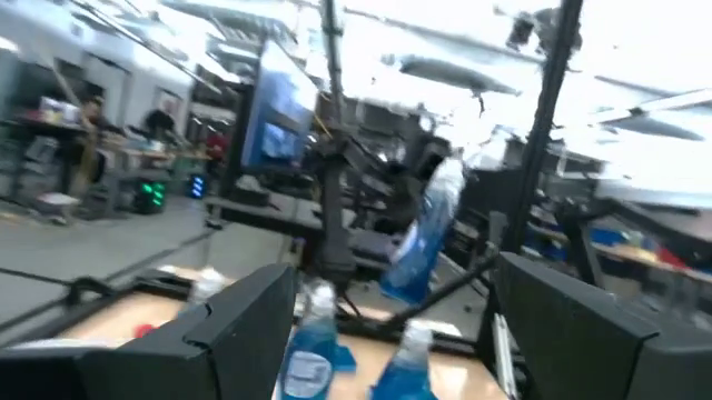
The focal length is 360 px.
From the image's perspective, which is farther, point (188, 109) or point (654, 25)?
point (188, 109)

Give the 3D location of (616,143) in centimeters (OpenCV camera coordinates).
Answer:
(332.0, -76.8, 459.0)

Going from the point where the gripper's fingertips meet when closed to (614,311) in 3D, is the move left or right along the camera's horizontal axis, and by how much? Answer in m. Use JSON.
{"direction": "right", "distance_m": 0.038}

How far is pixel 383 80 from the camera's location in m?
4.619

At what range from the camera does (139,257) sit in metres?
3.127

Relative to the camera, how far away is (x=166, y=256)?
3.298m

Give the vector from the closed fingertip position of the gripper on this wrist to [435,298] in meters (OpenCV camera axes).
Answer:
(0.147, 0.175, 0.627)

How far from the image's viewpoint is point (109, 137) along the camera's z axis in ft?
13.093

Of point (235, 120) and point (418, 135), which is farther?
point (235, 120)

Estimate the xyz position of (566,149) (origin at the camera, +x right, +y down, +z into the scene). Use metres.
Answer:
(2.760, -0.718, 4.750)

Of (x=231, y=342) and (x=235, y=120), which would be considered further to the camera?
(x=235, y=120)

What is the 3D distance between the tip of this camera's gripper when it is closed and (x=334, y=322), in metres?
0.390

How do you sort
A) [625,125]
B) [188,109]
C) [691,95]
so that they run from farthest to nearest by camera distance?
[188,109] > [625,125] > [691,95]

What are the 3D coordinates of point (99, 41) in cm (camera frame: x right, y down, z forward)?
(-310.9, -194.3, 427.1)

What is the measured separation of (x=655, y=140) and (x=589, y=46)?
1.616 metres

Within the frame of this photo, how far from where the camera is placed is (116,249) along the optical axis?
3.180m

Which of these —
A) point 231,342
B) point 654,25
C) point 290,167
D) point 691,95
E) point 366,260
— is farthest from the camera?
point 691,95

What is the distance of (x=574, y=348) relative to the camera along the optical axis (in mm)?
72

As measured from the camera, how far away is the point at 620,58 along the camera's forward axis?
3.928m

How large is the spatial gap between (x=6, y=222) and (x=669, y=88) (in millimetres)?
6941

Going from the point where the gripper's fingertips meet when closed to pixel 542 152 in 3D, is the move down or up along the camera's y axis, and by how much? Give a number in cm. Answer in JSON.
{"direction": "up", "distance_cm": 12.2}

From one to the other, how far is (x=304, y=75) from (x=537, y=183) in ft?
3.302

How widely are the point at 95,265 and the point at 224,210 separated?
2309mm

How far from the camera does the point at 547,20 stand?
143.77 inches

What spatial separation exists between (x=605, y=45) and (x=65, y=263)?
5417 mm

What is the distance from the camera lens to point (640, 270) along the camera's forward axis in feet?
10.971

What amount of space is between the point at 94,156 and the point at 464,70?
170.04 inches
